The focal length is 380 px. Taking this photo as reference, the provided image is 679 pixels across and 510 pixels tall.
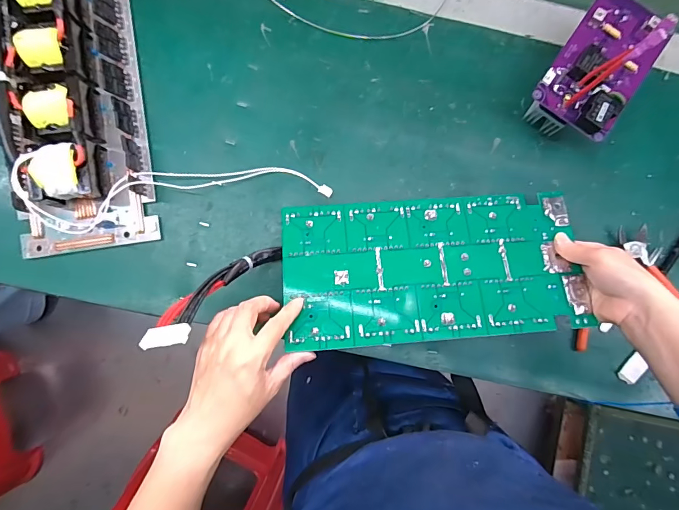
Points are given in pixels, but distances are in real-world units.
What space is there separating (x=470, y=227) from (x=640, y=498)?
1088mm

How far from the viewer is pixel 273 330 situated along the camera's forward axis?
316 millimetres

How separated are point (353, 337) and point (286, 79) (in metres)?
0.29

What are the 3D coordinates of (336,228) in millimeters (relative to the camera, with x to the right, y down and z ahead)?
(-2, -26, 373)

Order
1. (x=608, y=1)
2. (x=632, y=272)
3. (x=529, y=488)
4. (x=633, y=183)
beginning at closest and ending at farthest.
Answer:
(x=529, y=488), (x=632, y=272), (x=608, y=1), (x=633, y=183)

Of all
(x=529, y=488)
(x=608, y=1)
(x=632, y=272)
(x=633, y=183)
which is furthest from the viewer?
(x=633, y=183)

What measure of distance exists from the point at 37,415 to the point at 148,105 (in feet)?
3.88

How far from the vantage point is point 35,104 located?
1.256ft

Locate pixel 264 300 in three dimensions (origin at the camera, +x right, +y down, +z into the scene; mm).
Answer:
(-65, 41, 340)

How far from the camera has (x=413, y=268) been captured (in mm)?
360

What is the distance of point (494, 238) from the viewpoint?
36.9cm

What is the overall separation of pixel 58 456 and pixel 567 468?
1.49m

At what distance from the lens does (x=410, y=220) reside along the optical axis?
0.38m

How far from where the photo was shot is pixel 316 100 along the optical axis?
42.7cm

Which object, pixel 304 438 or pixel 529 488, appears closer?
pixel 529 488

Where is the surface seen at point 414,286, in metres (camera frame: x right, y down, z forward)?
(0.072, 0.030, 0.355)

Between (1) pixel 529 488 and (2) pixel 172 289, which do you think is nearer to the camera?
(1) pixel 529 488

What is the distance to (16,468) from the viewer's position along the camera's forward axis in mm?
1047

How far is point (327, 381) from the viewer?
0.57 m

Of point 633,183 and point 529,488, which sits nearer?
point 529,488

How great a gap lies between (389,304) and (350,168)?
16.6 centimetres

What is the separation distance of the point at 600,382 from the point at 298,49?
51.0 cm

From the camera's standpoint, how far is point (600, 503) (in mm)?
933
